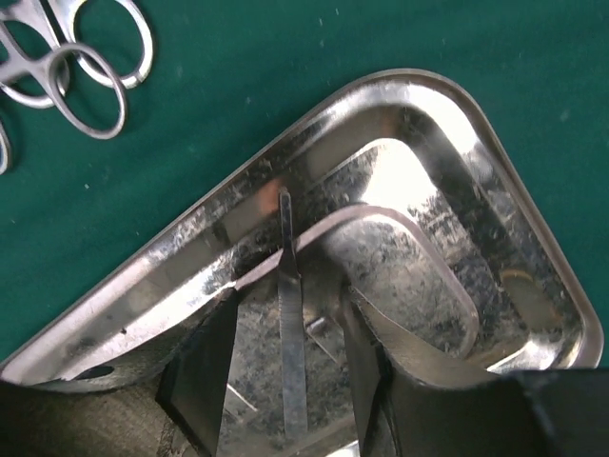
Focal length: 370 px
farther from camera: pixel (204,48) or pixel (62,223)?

Pixel (62,223).

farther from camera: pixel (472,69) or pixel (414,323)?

Pixel (414,323).

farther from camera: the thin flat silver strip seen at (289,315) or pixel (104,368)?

The thin flat silver strip seen at (289,315).

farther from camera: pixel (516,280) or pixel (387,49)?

Pixel (516,280).

